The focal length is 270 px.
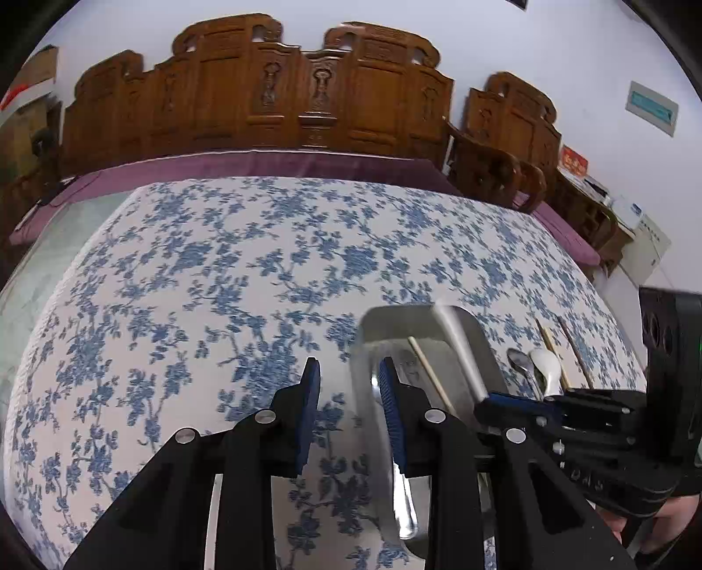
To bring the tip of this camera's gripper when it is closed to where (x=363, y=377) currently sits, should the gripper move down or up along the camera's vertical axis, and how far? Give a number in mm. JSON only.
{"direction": "down", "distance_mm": 36}

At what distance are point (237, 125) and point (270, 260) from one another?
961mm

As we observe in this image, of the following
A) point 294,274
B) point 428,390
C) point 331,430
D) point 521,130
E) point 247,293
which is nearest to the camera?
point 331,430

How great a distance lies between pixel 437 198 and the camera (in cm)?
55.9

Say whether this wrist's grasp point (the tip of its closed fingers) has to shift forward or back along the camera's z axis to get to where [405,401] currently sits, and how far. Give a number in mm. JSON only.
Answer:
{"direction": "back", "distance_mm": 41}

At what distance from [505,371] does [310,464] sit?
234 mm

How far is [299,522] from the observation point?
147 millimetres

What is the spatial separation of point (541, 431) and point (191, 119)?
1.370m

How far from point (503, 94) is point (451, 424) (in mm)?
1569

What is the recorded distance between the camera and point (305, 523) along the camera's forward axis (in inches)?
5.80

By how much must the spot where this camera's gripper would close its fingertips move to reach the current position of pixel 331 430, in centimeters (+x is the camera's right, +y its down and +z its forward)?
(-1.6, 7.5, 7.5)

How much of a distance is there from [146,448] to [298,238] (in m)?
0.322

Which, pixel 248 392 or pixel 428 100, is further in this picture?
pixel 428 100

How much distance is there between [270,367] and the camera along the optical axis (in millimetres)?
236

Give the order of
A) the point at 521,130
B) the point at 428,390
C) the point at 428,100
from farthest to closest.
the point at 521,130 → the point at 428,100 → the point at 428,390

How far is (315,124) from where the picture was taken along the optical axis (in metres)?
0.957

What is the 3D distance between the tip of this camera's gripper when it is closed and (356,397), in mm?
113

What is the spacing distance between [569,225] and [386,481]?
5.220ft

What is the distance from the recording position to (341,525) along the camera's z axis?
0.493ft

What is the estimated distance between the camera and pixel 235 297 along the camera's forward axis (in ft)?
0.933

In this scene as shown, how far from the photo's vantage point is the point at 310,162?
87.6cm

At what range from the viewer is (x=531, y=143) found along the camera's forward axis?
1060mm

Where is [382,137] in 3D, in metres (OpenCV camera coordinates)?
(0.137, -0.702, 1.022)

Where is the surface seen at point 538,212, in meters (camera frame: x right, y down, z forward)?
(0.847, -0.388, 0.963)

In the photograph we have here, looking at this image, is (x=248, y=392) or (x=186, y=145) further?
(x=186, y=145)

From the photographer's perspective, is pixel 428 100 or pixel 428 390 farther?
pixel 428 100

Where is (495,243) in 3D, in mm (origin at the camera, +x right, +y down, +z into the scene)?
(286, -110, 473)
